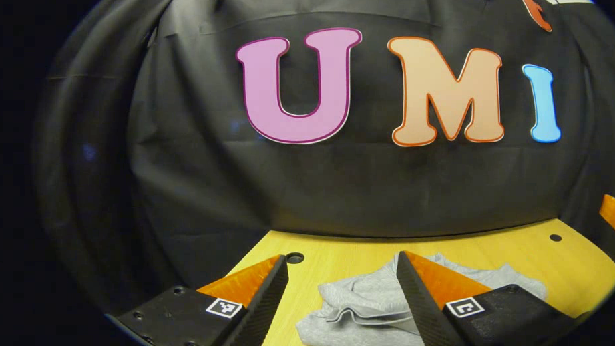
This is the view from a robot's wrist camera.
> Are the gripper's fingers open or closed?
Open
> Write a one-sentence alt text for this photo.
A gripper's two fingers reach toward a crumpled grey cloth on a yellowish wooden table, with colourful letters on a black curtain behind.
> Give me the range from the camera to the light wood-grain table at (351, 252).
From where the picture was taken, the light wood-grain table at (351, 252) is about 58.9 centimeters away.
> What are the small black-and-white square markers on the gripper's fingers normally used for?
They are normally used to help a camera or computer track position and orientation.
